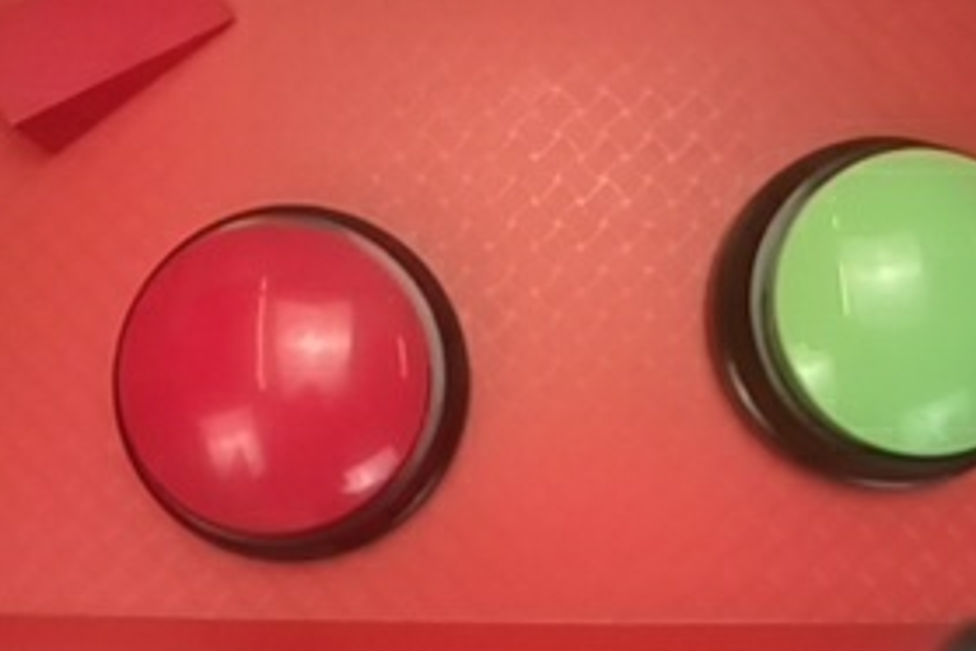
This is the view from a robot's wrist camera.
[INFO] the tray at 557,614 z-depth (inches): 11.5
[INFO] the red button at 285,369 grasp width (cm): 8.3
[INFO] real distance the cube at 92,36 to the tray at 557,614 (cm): 19.0
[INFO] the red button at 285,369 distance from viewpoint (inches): 10.5
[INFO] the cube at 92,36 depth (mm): 294
